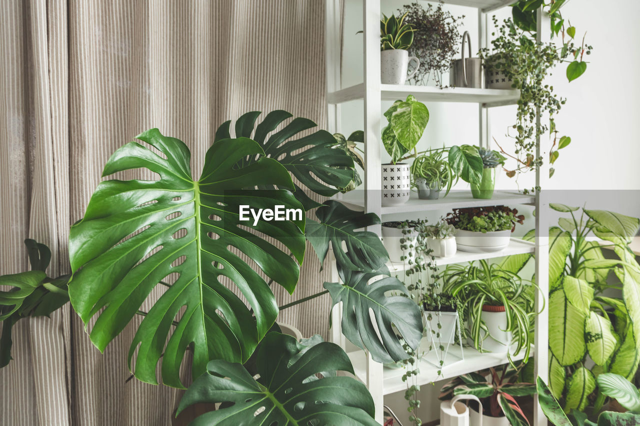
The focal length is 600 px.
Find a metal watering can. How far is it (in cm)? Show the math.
Position in the image: (466, 69)
Edge pixels: (466, 31), (467, 86)
Size in the image = sqrt((467 - 466)^2 + (86 - 31)^2) = 55 px
Real size ≈ 18.0 cm
Depth = focal length * real size / size in the image = 600 * 18.0 / 55 = 196.4 cm
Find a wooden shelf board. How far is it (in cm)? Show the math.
Position in the image: (441, 203)
Edge pixels: (341, 201), (535, 199)
Size in the image = sqrt((535 - 341)^2 + (201 - 199)^2) = 194 px
Real size ≈ 61.7 cm
Depth = focal length * real size / size in the image = 600 * 61.7 / 194 = 190.8 cm
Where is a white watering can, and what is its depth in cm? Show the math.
Position in the image: (457, 411)
Edge pixels: (440, 417), (480, 404)
Size in the image = sqrt((480 - 440)^2 + (417 - 404)^2) = 42 px
Real size ≈ 13.8 cm
Depth = focal length * real size / size in the image = 600 * 13.8 / 42 = 197.1 cm
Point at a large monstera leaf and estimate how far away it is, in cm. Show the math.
Position in the image: (184, 251)
Edge pixels: (128, 359), (253, 142)
Size in the image = sqrt((253 - 128)^2 + (359 - 142)^2) = 250 px
Real size ≈ 53.6 cm
Depth = focal length * real size / size in the image = 600 * 53.6 / 250 = 128.6 cm
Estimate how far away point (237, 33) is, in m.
1.835
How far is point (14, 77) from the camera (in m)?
1.629
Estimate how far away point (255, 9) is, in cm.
187.0
